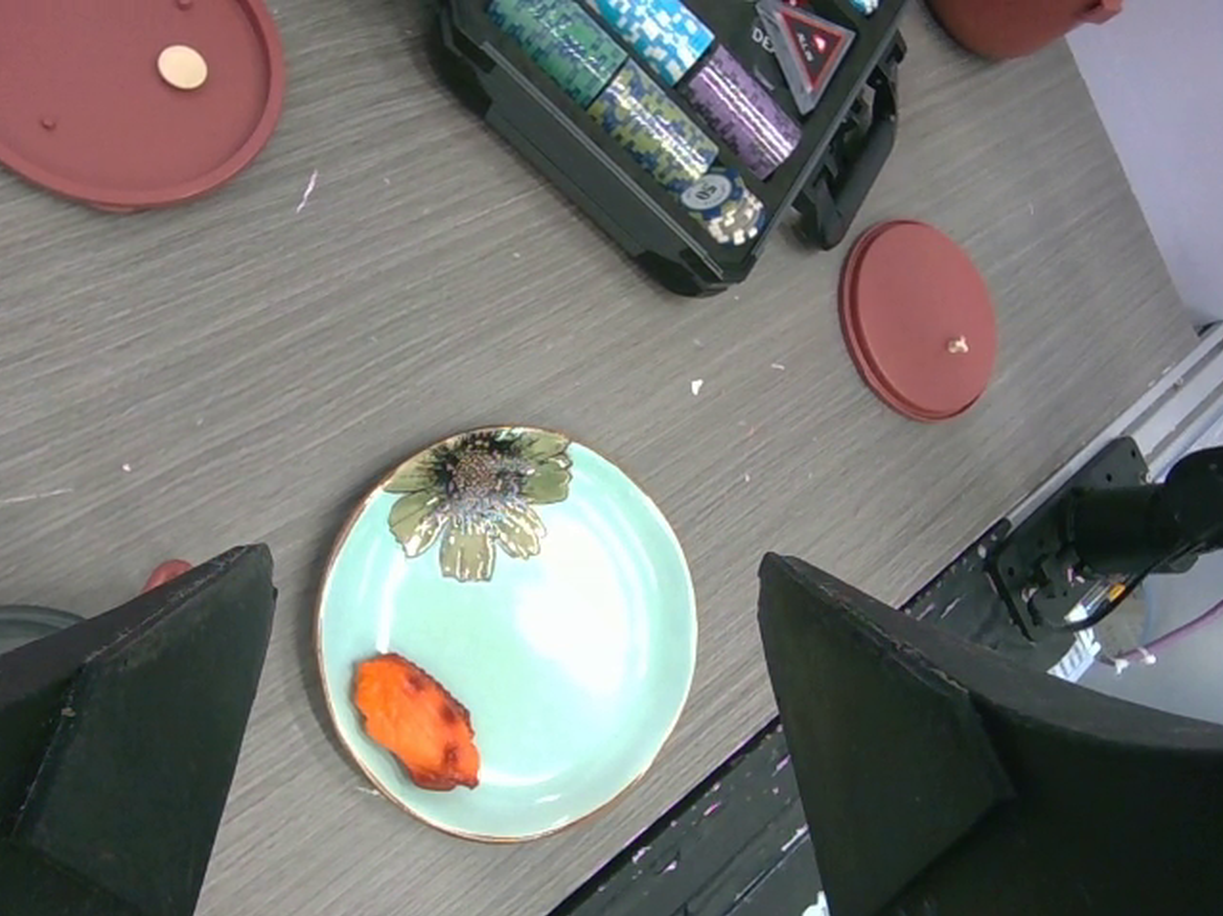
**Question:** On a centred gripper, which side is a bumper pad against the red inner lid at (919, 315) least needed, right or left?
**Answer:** Left.

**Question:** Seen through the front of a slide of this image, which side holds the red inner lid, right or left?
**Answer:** Right.

